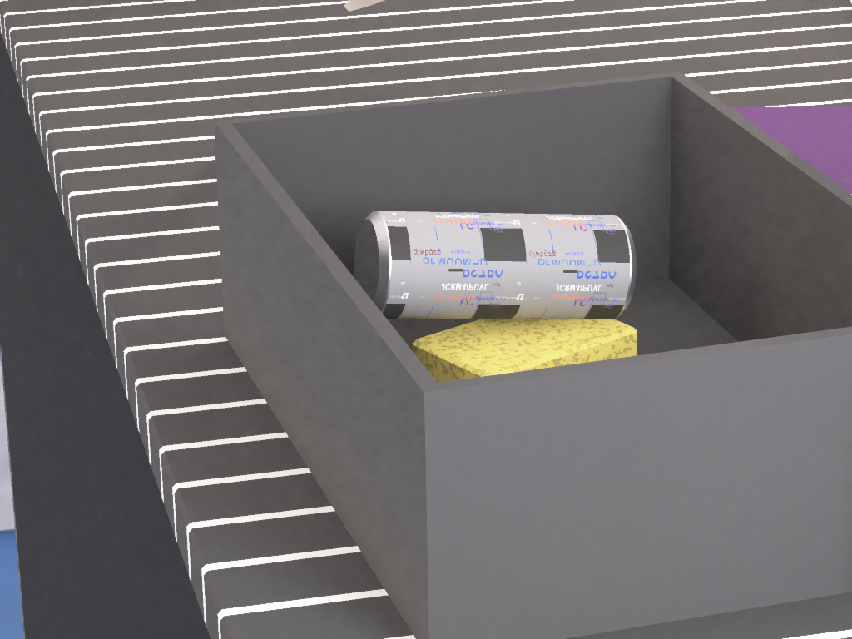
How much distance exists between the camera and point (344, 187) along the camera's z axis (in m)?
1.437

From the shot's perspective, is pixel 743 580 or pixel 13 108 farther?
pixel 13 108

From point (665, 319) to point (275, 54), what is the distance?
59.0 centimetres

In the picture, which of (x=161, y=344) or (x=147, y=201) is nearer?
(x=161, y=344)

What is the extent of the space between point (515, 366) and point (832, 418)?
8.81 inches

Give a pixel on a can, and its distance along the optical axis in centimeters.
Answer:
(496, 265), 133.1 centimeters

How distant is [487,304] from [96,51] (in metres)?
0.719

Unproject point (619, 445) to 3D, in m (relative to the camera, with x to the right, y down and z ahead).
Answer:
(0.079, 0.051, 1.106)

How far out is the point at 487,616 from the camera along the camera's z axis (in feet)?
3.662

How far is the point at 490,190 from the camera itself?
146.2 cm

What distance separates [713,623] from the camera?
1.142m

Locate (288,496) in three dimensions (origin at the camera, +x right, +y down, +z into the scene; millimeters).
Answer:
(-64, 83, 1266)

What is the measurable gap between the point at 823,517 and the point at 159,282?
510 mm

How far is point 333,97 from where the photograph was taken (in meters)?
1.858

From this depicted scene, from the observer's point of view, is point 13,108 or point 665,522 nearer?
point 665,522

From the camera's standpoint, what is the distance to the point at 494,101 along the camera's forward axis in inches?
56.86

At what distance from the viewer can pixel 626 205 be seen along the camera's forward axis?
148.9cm

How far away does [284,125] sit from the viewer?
4.640ft
